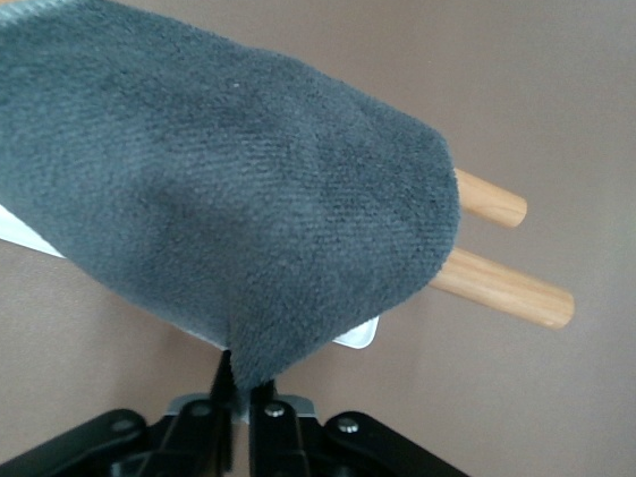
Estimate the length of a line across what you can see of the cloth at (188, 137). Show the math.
Physical size ~ 8.0 cm
Edges: (88, 273), (255, 48)
Size in pixels = sqrt((255 - 88)**2 + (273 - 48)**2) = 280 px
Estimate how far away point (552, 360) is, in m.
0.294
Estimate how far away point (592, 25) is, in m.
0.356
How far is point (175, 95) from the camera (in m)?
0.111
